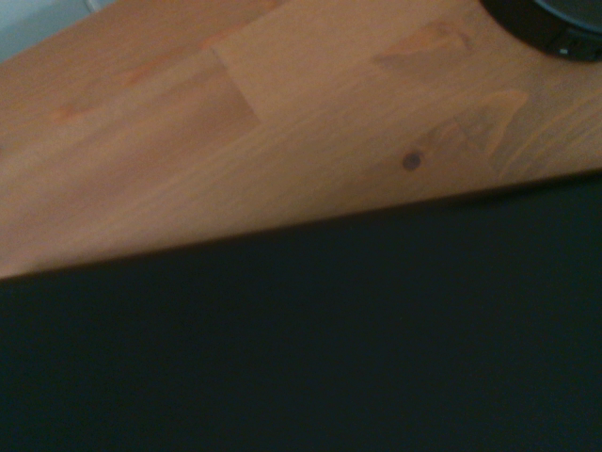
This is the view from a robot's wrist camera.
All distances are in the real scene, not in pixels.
From point (x=530, y=101) to point (x=327, y=286) it is 0.135 m.
Point (x=419, y=319) has a depth from the camera of 0.240 m.
The scene depth at point (x=327, y=286) is 0.243 m.
